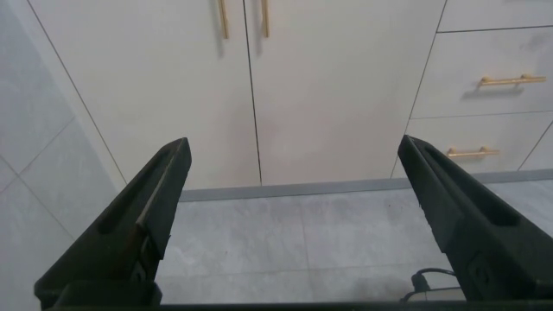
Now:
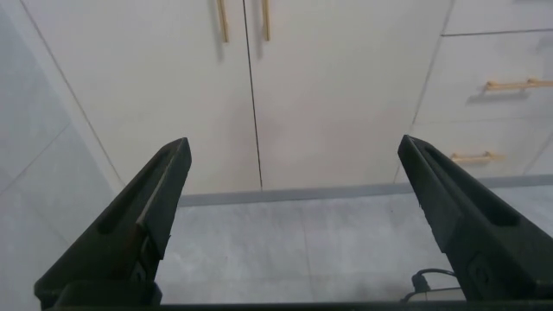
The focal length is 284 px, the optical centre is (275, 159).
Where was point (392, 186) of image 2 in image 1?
[389, 181]
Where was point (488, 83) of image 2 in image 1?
[483, 79]
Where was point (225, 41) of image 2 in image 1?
[225, 37]
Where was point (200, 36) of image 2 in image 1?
[201, 33]
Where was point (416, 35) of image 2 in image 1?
[411, 32]
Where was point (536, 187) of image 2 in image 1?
[531, 183]
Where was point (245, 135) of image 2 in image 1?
[245, 131]
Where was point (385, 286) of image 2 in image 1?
[383, 279]
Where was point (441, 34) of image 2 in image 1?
[437, 31]
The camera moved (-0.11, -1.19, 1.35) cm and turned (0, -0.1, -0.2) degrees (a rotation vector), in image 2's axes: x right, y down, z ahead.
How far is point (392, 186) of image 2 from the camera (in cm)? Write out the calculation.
Match in image 1: (389, 181)
Lens distortion: small
With the camera's turn undone = (389, 181) rotated by (0, 0.1, 0.2) degrees = (389, 181)
Shift in y = 181 - 186 = -5 px, too small to triangulate
Estimated depth: about 99.9 cm
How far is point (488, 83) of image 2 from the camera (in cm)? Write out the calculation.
Match in image 1: (483, 79)
Lens distortion: small
With the camera's turn undone = (483, 79) rotated by (0, 0.1, 0.2) degrees = (484, 80)
Shift in x = 484 - 488 = -4 px, too small to triangulate
Estimated depth: about 69.6 cm
